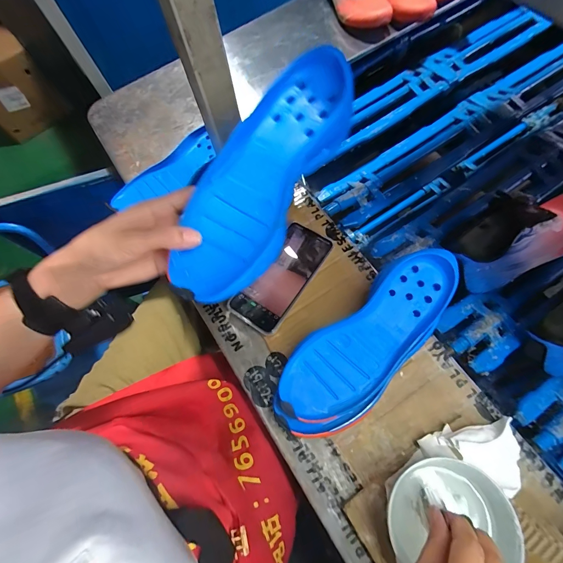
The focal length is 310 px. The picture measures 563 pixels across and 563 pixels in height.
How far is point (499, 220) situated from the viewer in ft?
1.357

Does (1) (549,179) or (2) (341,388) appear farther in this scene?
(1) (549,179)

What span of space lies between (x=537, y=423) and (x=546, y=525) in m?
0.139

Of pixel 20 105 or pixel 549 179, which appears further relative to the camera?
pixel 20 105

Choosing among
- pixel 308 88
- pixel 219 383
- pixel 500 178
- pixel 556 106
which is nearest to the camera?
pixel 308 88

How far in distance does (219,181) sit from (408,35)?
63.2 cm

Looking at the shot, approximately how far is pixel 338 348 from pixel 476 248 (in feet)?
0.793

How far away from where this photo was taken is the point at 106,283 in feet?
0.932

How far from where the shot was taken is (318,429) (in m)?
0.338

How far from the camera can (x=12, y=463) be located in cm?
17.3

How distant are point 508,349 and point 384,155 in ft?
1.252

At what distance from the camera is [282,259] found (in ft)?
1.432

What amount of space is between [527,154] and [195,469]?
68.9 centimetres

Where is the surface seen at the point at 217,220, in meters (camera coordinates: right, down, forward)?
(-0.056, -0.053, 0.269)

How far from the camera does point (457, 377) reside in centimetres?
37.5

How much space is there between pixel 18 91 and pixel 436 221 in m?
2.170

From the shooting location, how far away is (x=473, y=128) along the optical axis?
0.555 m

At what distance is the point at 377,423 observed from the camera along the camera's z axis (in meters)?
0.364

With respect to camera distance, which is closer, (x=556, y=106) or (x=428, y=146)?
(x=428, y=146)

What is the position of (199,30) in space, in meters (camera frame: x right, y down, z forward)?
(-0.079, -0.242, 0.298)

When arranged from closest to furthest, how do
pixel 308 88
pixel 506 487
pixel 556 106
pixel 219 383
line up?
pixel 308 88 → pixel 506 487 → pixel 219 383 → pixel 556 106

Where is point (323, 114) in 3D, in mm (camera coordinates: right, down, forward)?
(36, -144, 267)

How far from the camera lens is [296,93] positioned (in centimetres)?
27.5
